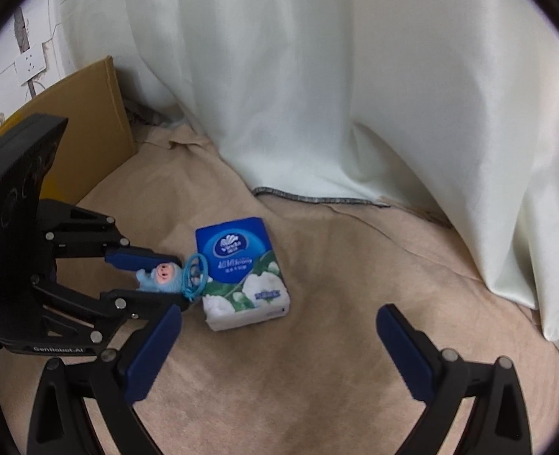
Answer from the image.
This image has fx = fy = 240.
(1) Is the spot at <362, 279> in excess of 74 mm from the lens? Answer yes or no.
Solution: Yes.
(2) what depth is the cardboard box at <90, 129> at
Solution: 210 mm.
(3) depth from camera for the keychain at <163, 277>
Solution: 140 mm.
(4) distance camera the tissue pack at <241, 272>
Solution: 137 mm.
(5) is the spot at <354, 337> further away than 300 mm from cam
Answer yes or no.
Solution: No.
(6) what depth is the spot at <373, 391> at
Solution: 106 mm.
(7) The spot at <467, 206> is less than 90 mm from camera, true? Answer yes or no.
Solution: No.
